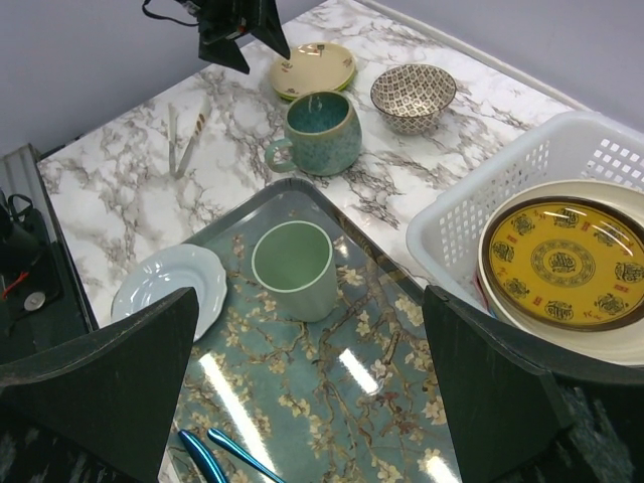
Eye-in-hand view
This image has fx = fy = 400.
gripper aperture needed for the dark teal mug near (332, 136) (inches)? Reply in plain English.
In reality, the dark teal mug near (332, 136) is 4.0in wide.
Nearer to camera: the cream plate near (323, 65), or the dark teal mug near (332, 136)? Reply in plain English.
From the camera's viewpoint, the closer of the cream plate near (323, 65) and the dark teal mug near (332, 136) is the dark teal mug.
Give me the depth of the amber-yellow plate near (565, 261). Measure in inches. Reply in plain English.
From the lens, the amber-yellow plate near (565, 261) is about 15.1in away.
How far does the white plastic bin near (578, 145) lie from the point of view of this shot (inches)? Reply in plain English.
The camera sees the white plastic bin near (578, 145) at a depth of 16.9in.
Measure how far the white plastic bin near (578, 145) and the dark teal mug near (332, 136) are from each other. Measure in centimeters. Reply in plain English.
The white plastic bin near (578, 145) and the dark teal mug near (332, 136) sit about 28.0cm from each other.
